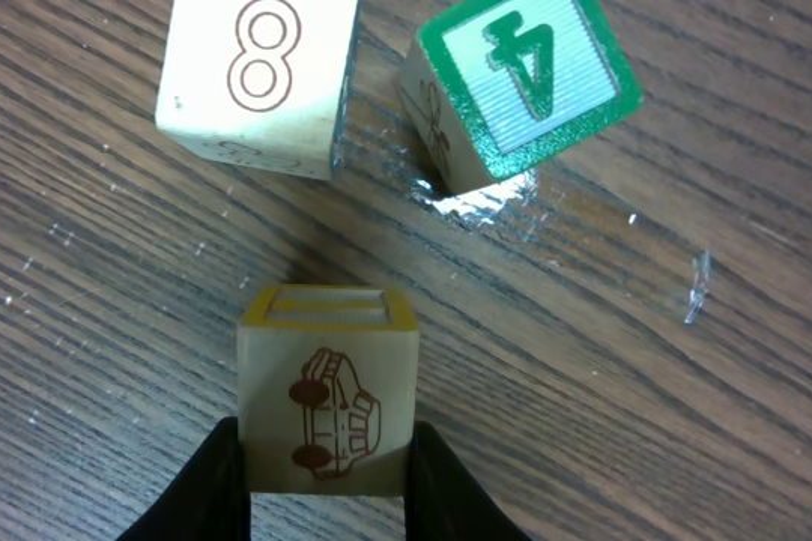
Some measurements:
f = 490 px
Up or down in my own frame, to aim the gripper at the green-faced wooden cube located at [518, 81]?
Up.
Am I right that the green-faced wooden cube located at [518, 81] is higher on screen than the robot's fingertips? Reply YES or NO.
YES.
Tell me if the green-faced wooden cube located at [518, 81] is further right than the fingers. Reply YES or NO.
YES.
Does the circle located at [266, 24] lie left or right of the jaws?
Left.
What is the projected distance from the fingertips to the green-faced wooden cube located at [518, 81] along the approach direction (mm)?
15 millimeters.
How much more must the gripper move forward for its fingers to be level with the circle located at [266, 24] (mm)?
18 millimeters.
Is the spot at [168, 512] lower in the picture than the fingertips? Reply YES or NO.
YES.
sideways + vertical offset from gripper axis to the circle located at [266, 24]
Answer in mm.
Left by 12 millimeters and up by 74 millimeters.
